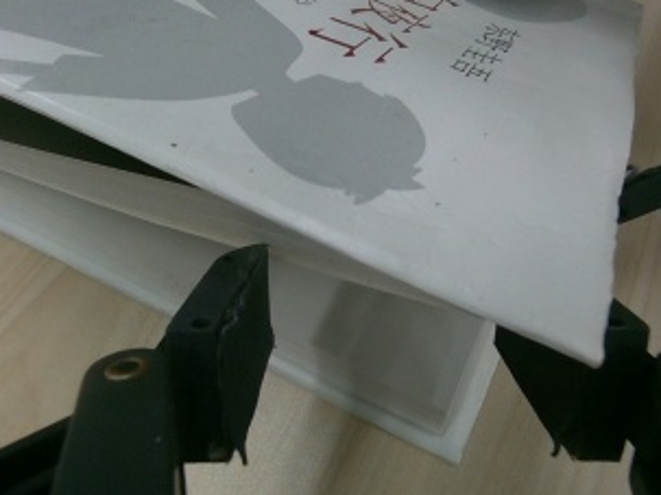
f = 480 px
1. Guess how far the cover near (489, 173) is from the lens. Answer in a sentence.
The camera is 69 millimetres from the cover near (489, 173).
2. How far away from the viewer does the page block near (367, 323) sit? Tell me briefly.
Roughly 151 millimetres from the viewpoint.
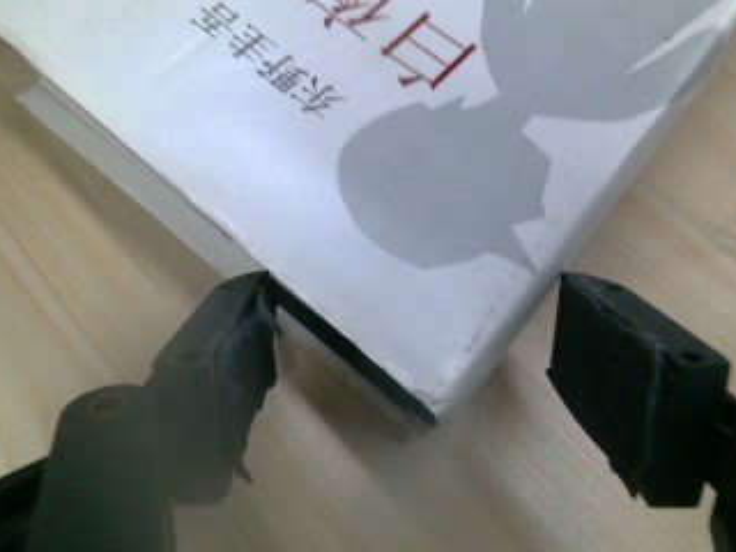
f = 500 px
3. Guess how far the spot at (672, 449) is from the lens. Answer in a sentence.
The camera is 67 millimetres from the spot at (672, 449).
4. How far away from the viewer does the spot at (189, 405) sit? Tell me briefly.
Roughly 67 millimetres from the viewpoint.
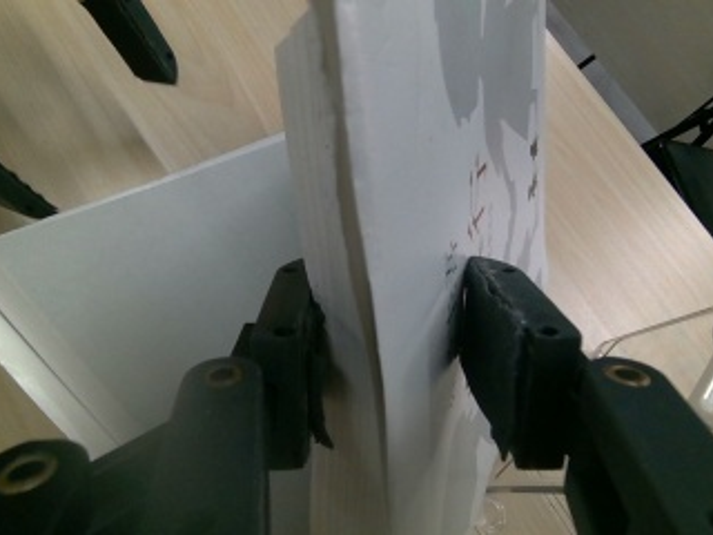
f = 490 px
5. Guess how far the flat white page near (137, 277) is from the lens. Answer in a sentence.
The camera is 202 millimetres from the flat white page near (137, 277).
6. How far away from the viewer does the spot at (591, 455) sit? Tell me briefly.
Roughly 70 millimetres from the viewpoint.
